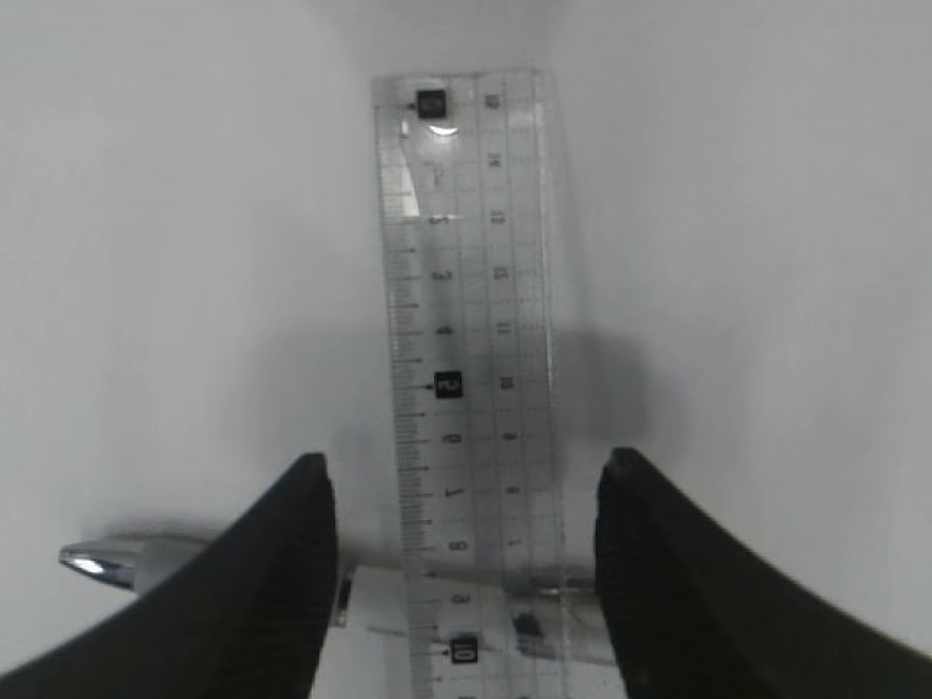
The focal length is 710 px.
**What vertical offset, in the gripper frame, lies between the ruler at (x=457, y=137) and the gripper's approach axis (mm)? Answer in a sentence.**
Moving 51mm up aligns it.

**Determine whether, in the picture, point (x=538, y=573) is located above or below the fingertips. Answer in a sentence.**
Point (x=538, y=573) appears below the fingertips in the picture.

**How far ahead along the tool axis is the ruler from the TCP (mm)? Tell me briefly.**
29mm along the approach axis.

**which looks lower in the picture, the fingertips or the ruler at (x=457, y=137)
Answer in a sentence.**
The fingertips are lower in the picture.

